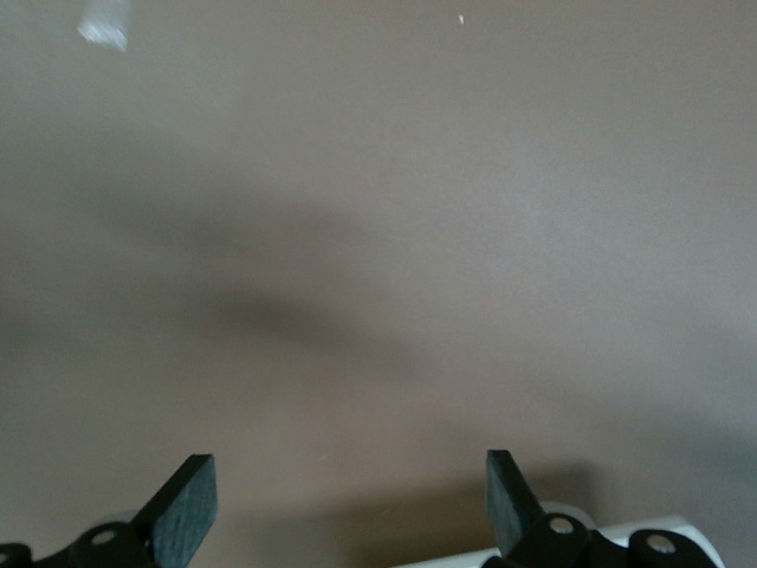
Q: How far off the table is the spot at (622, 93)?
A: It's 0.0 cm up.
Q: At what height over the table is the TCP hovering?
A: The drop is 14.6 cm.
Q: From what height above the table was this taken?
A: It's 29.6 cm up.
